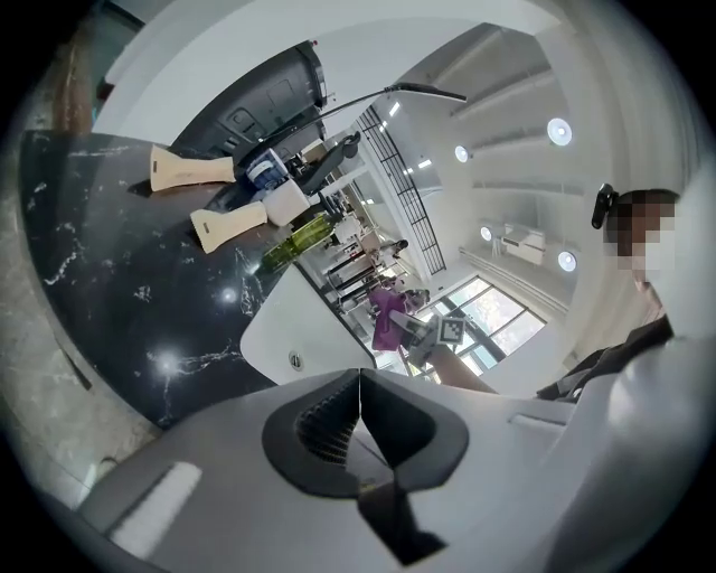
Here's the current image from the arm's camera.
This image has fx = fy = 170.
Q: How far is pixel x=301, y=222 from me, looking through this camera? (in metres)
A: 1.23 m
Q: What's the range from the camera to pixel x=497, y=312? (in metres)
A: 3.95 m
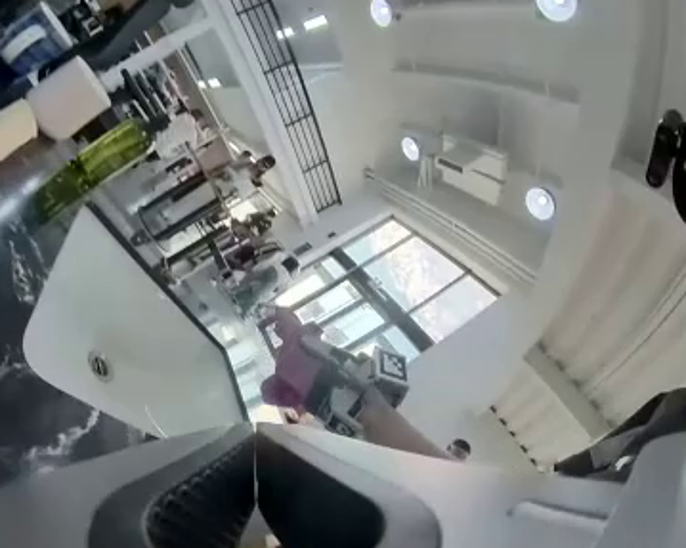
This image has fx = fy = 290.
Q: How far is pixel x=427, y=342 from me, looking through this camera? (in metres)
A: 4.72 m
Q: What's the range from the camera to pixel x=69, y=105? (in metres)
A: 0.22 m
